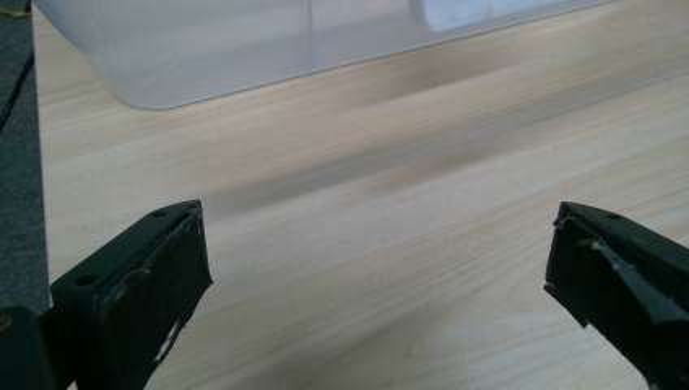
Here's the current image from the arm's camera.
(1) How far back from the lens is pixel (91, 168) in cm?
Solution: 14.7 centimetres
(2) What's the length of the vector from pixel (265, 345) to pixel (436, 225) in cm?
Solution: 8.0 centimetres
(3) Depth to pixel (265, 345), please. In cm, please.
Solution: 12.4 centimetres
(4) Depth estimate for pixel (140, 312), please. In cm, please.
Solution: 6.6 centimetres
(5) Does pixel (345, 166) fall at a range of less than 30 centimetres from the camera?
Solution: yes
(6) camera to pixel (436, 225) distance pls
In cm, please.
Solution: 14.6 centimetres
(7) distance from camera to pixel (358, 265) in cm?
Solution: 13.7 centimetres
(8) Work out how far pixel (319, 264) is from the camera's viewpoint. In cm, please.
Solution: 13.7 centimetres
